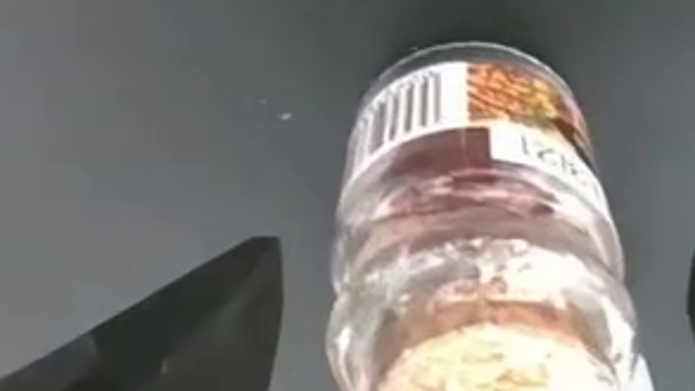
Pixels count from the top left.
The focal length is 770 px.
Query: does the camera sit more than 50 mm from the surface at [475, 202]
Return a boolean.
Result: true
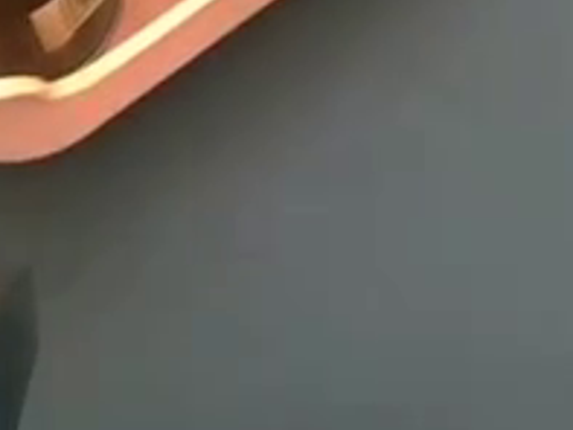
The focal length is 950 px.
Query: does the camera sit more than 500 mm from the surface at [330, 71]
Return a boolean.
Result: false
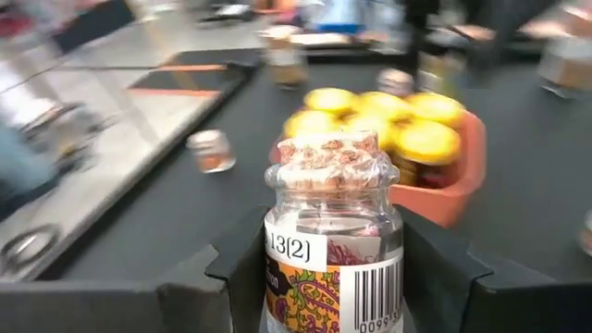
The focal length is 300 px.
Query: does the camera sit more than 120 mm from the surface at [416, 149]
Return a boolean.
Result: true
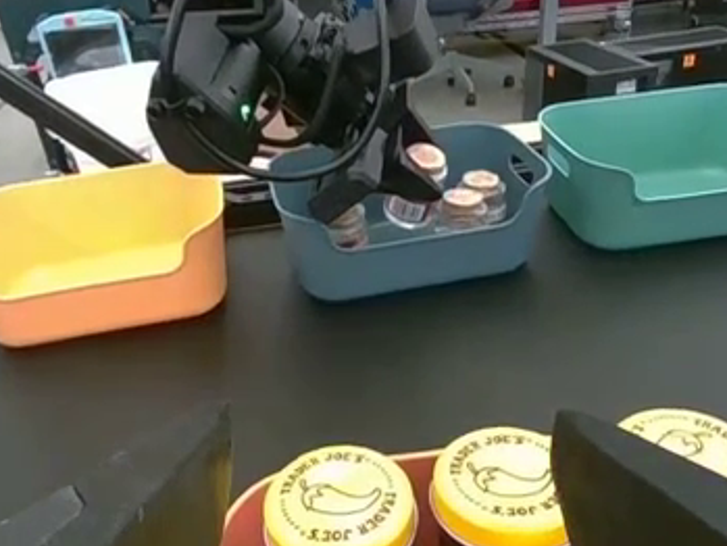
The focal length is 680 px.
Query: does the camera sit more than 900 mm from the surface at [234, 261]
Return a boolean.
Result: false
